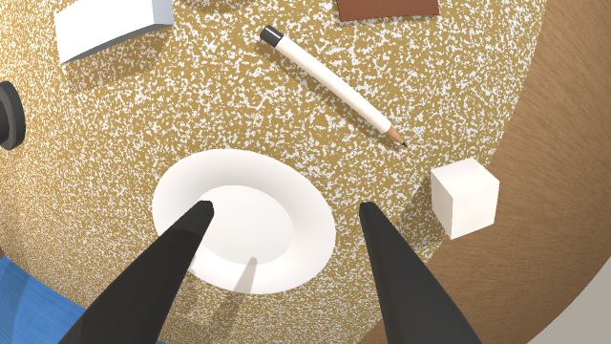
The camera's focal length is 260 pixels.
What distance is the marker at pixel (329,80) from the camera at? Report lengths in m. 0.171
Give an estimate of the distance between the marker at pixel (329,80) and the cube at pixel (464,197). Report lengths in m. 0.133
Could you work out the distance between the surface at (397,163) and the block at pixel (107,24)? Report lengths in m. 0.254
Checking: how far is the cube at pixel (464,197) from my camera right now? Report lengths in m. 0.176
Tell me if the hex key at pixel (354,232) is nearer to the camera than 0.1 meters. Nope.
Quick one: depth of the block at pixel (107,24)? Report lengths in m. 0.127
